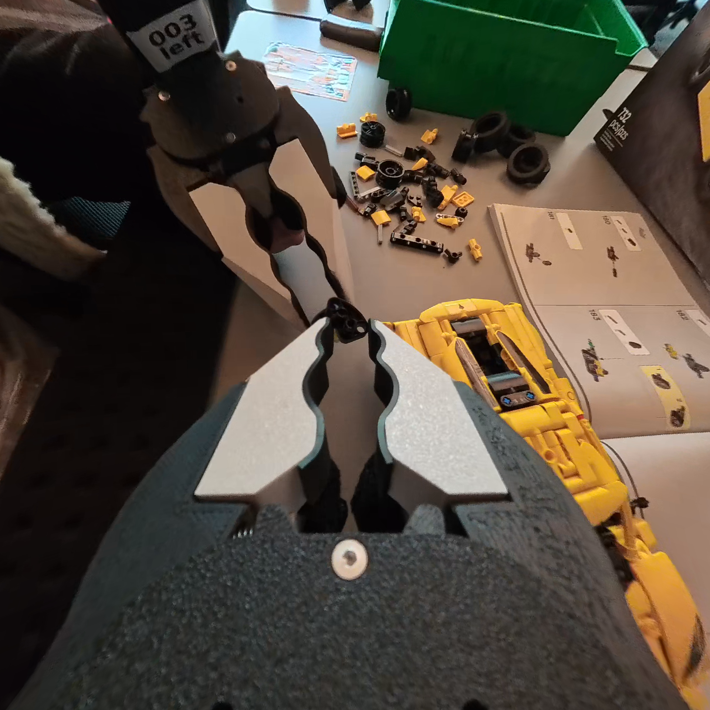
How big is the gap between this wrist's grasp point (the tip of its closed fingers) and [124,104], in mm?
234

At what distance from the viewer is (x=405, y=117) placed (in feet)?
1.307

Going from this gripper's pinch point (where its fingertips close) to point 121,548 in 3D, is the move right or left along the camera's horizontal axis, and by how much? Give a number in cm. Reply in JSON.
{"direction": "left", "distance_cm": 4.2}

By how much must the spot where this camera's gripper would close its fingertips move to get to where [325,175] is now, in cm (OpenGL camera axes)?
(-1.6, 8.7, -1.7)

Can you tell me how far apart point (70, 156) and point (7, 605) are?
291mm

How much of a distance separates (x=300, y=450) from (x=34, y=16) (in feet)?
9.903

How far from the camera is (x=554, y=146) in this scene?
0.414 m

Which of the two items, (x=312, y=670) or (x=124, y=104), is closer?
(x=312, y=670)

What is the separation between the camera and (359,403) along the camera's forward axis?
232 mm

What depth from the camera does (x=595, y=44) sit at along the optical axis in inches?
13.01

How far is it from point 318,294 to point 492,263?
0.606 ft

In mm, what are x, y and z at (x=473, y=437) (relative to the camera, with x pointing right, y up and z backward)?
(30, -21, -76)

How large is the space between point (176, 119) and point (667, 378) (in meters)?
0.395

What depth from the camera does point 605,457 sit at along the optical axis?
0.542ft

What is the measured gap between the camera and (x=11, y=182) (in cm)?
17.0

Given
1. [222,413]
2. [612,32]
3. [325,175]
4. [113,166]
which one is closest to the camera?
[222,413]

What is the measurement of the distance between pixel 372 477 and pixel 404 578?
0.165 meters

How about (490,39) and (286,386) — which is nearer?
(286,386)

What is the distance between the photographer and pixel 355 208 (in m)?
0.317

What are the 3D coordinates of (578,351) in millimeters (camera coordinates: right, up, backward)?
(193, 3, -257)

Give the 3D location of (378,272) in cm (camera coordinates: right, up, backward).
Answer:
(2.2, 8.0, -28.8)

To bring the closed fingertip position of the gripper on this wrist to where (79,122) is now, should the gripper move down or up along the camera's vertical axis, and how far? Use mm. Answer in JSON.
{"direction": "up", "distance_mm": 151}

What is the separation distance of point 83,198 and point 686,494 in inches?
20.54

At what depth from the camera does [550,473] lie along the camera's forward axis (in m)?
0.067

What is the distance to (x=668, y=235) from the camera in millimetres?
358

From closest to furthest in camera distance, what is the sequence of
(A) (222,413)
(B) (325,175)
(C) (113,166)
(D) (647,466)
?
(A) (222,413) < (B) (325,175) < (D) (647,466) < (C) (113,166)

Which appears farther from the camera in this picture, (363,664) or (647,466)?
(647,466)
